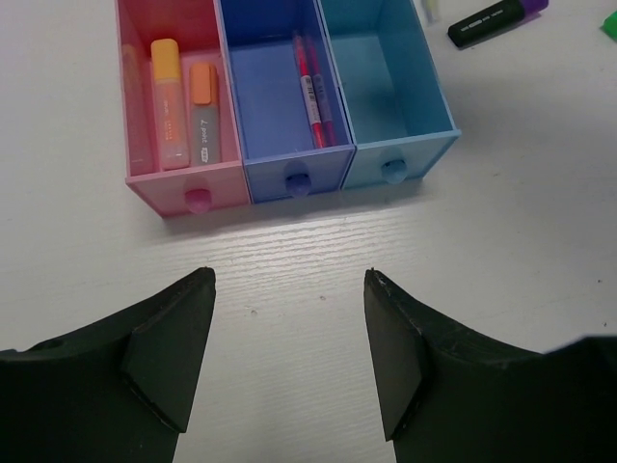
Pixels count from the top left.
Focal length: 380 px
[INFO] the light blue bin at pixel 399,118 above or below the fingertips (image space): Above.
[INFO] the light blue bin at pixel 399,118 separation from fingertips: 9.6 in.
